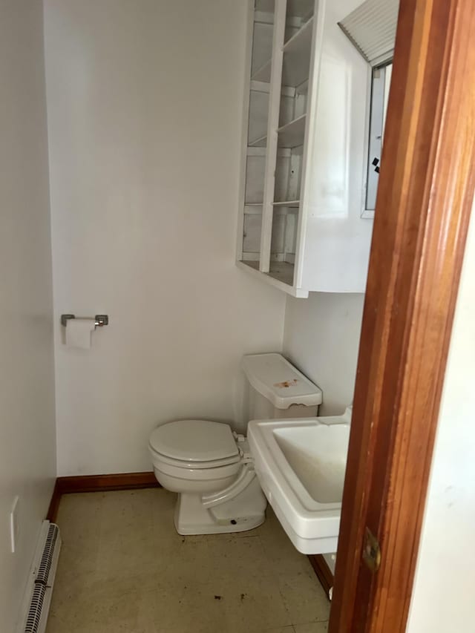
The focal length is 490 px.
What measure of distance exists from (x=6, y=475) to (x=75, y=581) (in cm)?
75

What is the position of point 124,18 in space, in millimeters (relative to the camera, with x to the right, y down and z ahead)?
(-483, -1274, 2078)

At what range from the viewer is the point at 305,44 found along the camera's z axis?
5.27 ft

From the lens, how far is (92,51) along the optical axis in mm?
2074

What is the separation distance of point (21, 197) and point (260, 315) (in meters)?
1.28

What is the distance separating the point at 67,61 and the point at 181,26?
514 mm

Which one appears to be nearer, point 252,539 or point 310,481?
point 310,481

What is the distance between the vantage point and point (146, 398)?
8.08ft

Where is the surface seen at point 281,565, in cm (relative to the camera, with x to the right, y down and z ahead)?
(19, 105, 206)

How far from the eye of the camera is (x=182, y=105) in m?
2.20

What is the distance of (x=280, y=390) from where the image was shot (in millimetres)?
2029

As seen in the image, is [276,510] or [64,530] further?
[64,530]

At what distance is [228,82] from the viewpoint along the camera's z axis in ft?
7.30

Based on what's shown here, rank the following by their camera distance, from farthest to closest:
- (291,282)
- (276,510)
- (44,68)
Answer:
1. (44,68)
2. (291,282)
3. (276,510)

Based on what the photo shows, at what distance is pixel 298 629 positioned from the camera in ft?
5.73

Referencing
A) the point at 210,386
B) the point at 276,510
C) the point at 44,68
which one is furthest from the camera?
the point at 210,386

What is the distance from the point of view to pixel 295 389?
2035mm

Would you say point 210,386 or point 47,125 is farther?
point 210,386

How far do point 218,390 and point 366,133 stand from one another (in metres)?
1.52

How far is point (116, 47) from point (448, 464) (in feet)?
6.98

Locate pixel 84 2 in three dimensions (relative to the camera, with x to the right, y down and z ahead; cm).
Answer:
(-64, -131, 203)

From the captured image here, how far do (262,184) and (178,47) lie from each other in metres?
0.70

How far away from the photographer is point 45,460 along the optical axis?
2.10m
